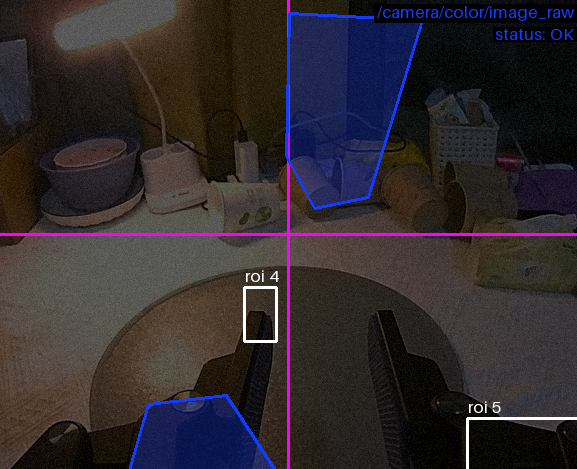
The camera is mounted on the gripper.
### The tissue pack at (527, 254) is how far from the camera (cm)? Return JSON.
{"estimate_cm": 38.8}

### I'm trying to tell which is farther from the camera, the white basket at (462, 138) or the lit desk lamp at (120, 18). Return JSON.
{"estimate": "white basket"}

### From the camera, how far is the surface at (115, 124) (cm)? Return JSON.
{"estimate_cm": 65.1}

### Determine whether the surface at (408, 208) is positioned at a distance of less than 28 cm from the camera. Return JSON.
{"estimate": false}

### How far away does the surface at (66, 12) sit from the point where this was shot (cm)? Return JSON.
{"estimate_cm": 55.3}

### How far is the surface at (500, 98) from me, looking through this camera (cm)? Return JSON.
{"estimate_cm": 79.2}

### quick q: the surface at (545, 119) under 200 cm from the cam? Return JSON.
{"estimate": true}

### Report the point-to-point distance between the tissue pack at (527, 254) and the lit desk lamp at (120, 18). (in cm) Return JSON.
{"estimate_cm": 53.4}

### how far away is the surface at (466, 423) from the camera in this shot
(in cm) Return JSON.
{"estimate_cm": 7.0}

